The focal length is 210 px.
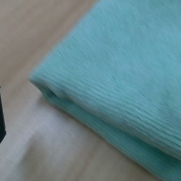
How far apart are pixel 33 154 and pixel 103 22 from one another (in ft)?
0.317

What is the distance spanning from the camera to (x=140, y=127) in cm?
10.6

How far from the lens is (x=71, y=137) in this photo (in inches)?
5.06

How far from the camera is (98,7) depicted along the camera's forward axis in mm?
146

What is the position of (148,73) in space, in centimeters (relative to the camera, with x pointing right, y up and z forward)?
(3.4, 1.0, 12.2)

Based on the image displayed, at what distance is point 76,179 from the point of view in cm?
11.9

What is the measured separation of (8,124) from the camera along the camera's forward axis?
13.0 cm

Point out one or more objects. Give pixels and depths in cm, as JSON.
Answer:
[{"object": "cloth", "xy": [164, 77], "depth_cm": 11.2}]

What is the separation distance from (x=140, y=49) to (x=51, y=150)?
8.5 centimetres

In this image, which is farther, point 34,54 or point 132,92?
point 34,54

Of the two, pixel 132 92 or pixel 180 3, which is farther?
pixel 180 3

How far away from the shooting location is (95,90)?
115 millimetres

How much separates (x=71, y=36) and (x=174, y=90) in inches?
2.79

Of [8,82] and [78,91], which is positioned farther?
[8,82]

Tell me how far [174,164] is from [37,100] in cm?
9.3

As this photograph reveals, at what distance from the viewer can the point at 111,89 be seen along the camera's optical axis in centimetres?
11.5

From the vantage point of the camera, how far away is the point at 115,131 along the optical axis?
0.127 meters

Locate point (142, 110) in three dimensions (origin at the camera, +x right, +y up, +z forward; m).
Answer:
(0.027, -0.010, 0.108)
